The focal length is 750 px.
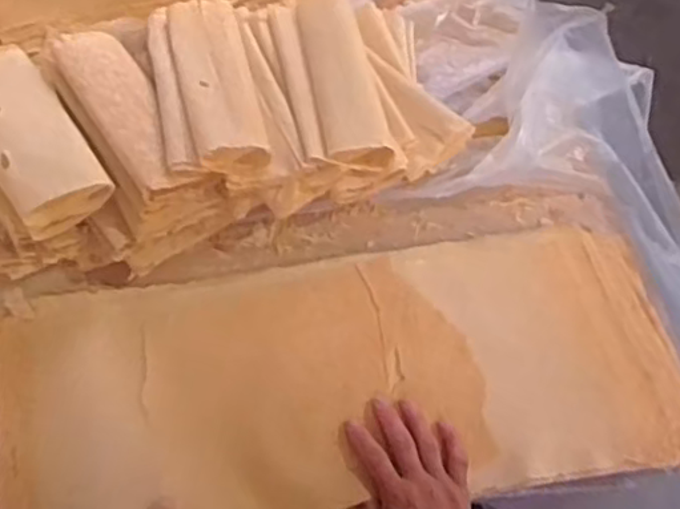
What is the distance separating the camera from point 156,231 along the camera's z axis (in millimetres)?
799

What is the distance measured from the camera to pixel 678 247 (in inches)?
35.61

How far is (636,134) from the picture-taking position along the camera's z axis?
3.167 feet

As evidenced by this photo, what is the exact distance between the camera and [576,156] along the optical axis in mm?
916

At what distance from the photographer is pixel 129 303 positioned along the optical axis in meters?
0.79

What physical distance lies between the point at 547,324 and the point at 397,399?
0.620ft

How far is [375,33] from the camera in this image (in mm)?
999

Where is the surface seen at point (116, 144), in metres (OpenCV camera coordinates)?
(-0.241, -0.119, 0.800)

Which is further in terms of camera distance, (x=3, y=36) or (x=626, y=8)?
(x=626, y=8)

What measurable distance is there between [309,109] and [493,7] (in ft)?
1.22

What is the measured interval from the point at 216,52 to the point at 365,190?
9.34 inches

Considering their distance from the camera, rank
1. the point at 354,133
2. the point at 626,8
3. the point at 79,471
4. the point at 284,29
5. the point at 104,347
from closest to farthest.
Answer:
the point at 79,471, the point at 104,347, the point at 354,133, the point at 284,29, the point at 626,8

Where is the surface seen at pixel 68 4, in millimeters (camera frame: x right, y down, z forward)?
(-380, -350, 1036)

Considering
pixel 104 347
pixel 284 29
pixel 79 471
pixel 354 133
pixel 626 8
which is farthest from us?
pixel 626 8

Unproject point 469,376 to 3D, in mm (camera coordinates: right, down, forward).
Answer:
(132, 125, 767)

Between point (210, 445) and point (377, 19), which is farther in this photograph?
point (377, 19)

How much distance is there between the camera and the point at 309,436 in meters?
0.72

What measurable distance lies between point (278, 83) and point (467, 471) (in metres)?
0.49

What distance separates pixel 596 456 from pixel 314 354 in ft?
0.98

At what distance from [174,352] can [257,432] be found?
0.12 m

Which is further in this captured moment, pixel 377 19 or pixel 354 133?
pixel 377 19

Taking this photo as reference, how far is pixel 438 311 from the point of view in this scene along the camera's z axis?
801 millimetres

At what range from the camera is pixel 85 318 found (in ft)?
2.50
